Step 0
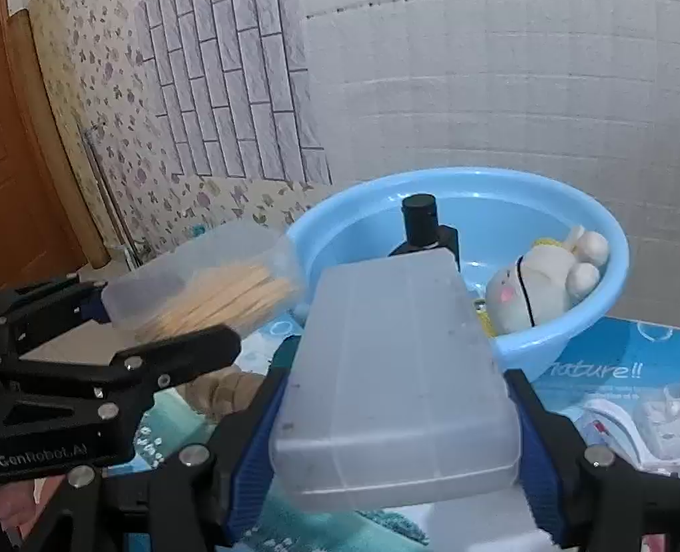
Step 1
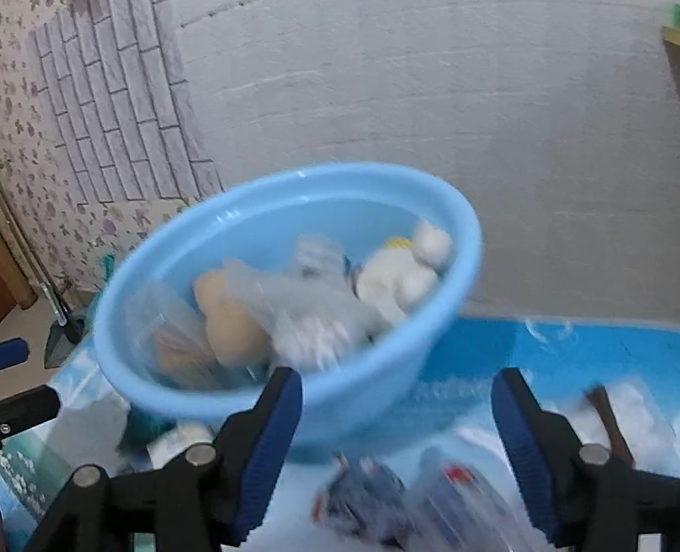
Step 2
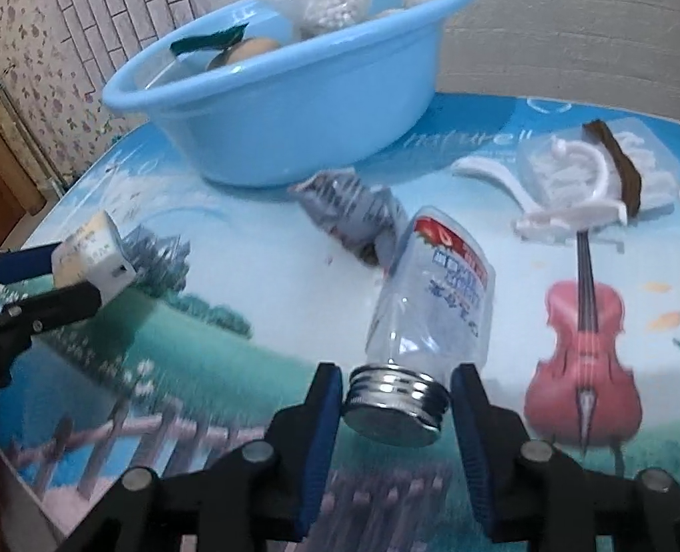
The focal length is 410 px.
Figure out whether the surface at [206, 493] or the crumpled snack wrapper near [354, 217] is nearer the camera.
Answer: the surface at [206, 493]
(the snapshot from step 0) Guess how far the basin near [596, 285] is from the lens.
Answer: roughly 205 millimeters
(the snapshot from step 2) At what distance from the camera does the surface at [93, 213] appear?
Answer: roughly 312 millimeters
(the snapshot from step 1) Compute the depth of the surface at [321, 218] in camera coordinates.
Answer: roughly 353 millimeters
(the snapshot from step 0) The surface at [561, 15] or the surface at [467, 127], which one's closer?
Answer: the surface at [561, 15]
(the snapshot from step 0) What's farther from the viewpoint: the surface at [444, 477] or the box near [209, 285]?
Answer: the box near [209, 285]
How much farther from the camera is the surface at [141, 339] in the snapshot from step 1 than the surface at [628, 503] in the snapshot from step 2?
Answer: 161 millimeters
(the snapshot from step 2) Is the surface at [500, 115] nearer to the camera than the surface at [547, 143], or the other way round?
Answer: the surface at [547, 143]
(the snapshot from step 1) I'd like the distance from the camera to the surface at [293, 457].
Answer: roughly 233 millimeters
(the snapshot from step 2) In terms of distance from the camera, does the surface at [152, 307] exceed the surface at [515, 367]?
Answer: yes
